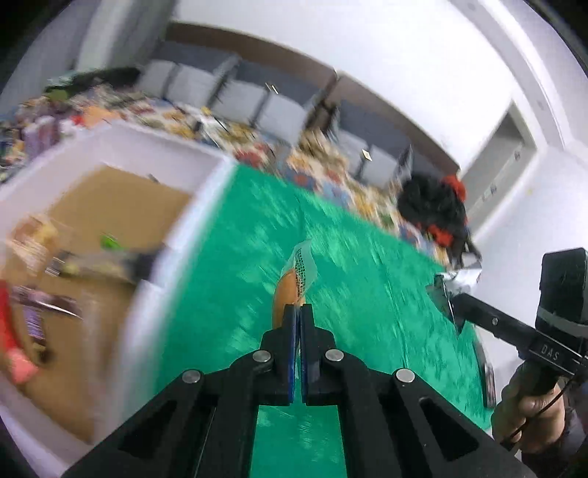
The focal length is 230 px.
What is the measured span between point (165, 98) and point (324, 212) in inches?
46.73

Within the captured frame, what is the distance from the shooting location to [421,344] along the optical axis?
441 millimetres

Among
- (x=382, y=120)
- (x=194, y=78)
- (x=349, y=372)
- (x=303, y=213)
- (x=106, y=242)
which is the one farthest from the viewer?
(x=382, y=120)

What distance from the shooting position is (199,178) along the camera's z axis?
0.381 metres

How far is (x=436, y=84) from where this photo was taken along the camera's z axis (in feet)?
3.630

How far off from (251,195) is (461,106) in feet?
6.246

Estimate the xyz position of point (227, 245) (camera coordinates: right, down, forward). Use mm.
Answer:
(-121, -12, 386)

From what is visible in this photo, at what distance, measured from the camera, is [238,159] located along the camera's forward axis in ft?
2.675

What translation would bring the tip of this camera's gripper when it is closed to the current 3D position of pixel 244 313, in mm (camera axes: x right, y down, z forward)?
(-75, 52, 180)

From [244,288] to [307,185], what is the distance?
69.5 cm

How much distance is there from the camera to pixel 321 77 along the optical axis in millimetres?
1121

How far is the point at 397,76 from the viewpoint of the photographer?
1.111 metres

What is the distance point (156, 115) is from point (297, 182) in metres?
0.804

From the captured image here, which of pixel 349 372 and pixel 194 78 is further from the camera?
pixel 194 78

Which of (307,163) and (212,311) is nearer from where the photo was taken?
(212,311)

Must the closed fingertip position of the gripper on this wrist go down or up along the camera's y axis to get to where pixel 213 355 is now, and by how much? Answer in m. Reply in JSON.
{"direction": "down", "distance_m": 0.092}

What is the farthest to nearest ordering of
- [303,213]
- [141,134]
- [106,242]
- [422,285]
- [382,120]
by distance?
[382,120]
[422,285]
[303,213]
[141,134]
[106,242]

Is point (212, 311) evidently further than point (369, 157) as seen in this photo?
No

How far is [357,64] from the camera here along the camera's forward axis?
108.0cm

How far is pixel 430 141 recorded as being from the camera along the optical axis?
135.8cm

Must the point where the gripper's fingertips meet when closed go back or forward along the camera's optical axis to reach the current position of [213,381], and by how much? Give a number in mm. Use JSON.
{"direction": "back", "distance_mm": 65}

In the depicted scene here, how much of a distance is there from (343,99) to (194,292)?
1.434 metres

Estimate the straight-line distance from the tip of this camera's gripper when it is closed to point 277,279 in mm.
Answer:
258

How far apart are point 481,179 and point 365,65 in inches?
77.61

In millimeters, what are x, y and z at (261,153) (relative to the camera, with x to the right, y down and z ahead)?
(-159, -451, 963)

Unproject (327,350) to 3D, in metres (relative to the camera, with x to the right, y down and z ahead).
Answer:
(0.012, 0.038, 0.081)

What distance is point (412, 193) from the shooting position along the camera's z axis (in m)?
1.257
